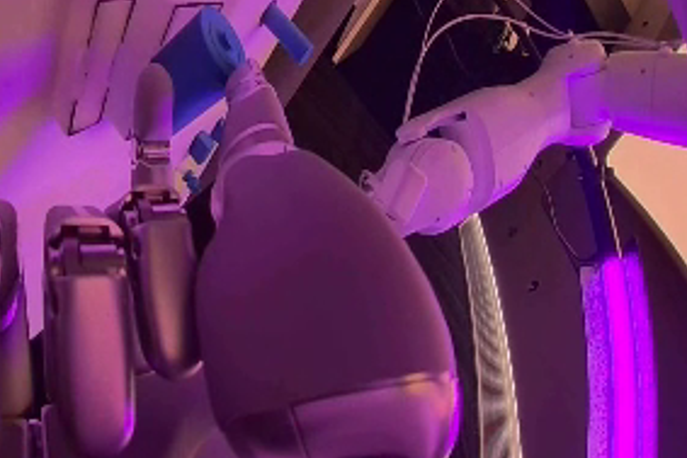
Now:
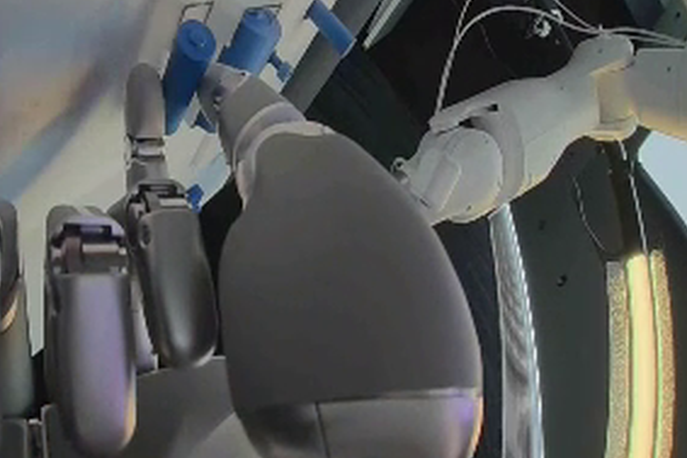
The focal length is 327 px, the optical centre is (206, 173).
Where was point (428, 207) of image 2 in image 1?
[395, 220]
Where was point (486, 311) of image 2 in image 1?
[459, 318]
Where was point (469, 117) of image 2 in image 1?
[437, 127]
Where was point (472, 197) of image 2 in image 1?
[440, 208]
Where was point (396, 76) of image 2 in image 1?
[365, 90]
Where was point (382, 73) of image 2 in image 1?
[351, 87]
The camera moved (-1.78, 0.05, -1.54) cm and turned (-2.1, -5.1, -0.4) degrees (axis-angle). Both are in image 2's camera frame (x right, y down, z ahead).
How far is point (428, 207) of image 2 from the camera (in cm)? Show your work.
In image 1: (395, 220)
Lens distortion: too large to triangulate
Estimated depth ≈ 29.7 cm
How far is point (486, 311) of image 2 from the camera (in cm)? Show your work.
In image 1: (459, 318)
Lens distortion: too large to triangulate
Estimated depth ≈ 168.5 cm
